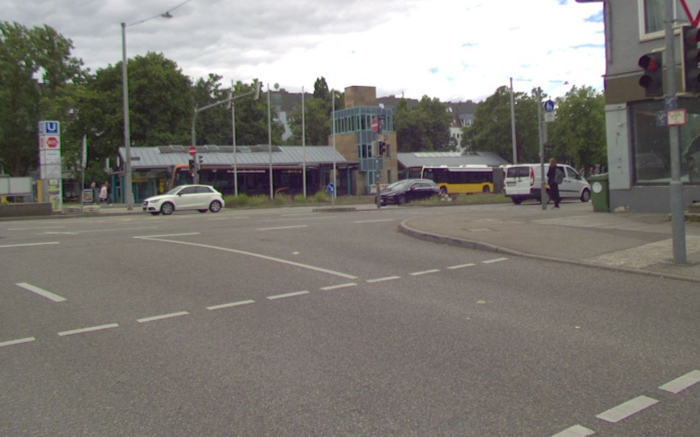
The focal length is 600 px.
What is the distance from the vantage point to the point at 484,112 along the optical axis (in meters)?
76.5

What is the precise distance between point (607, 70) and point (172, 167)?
110ft

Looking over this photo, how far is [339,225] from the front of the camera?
14.9m

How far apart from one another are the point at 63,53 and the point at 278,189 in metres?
41.0

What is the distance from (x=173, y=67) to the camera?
6846 centimetres

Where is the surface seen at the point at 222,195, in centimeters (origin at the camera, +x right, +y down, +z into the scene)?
(-645, -118, 3097)

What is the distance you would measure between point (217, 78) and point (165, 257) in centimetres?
6532

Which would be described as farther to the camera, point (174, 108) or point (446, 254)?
point (174, 108)

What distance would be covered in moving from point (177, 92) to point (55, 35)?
15.5 meters

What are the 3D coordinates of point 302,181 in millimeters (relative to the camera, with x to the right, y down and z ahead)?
(-3248, -2561, 42072)

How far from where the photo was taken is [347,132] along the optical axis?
60.6m

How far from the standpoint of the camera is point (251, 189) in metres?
46.1

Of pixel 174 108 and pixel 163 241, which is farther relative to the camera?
pixel 174 108

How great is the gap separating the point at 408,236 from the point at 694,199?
649 centimetres

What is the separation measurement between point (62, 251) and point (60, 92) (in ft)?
204

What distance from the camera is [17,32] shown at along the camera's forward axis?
67.2m

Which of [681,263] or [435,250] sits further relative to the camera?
[435,250]

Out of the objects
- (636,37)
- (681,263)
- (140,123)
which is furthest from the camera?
(140,123)

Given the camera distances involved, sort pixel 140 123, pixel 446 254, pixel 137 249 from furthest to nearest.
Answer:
pixel 140 123, pixel 137 249, pixel 446 254

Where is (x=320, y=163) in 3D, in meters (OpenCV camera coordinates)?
(-2.60, -4.81, 53.71)

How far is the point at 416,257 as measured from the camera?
29.6 ft

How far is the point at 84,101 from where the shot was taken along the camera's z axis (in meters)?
70.6

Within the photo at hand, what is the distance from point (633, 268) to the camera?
7.67 metres
